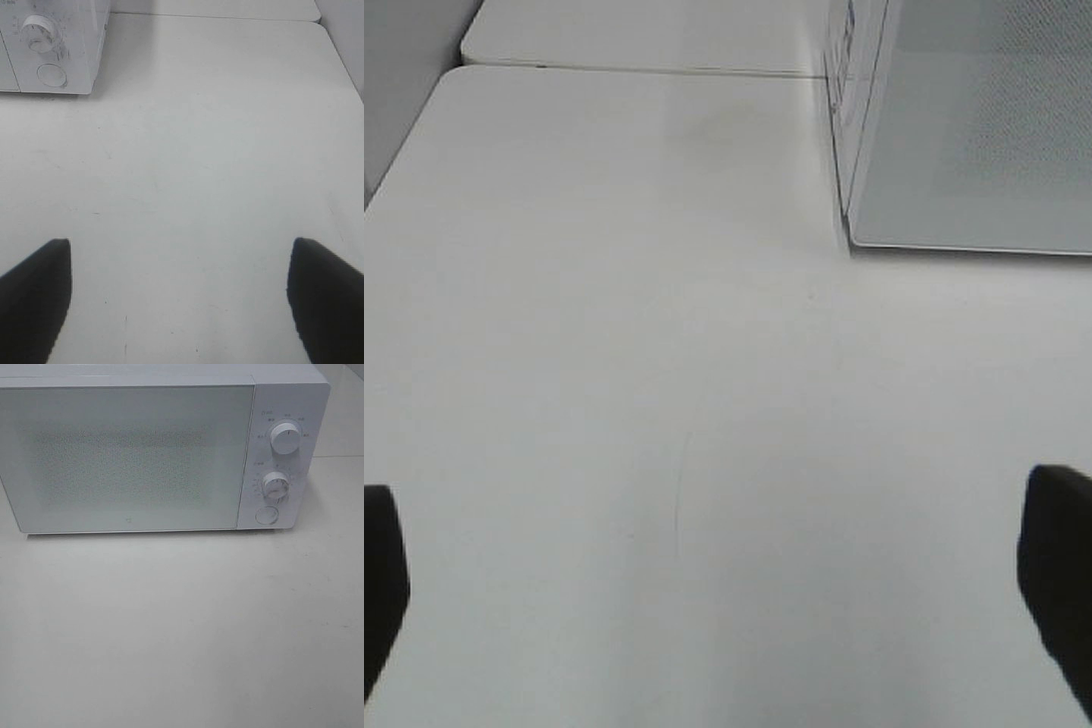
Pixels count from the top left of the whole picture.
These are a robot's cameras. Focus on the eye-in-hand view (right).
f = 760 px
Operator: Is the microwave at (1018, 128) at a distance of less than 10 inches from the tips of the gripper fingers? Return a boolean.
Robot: False
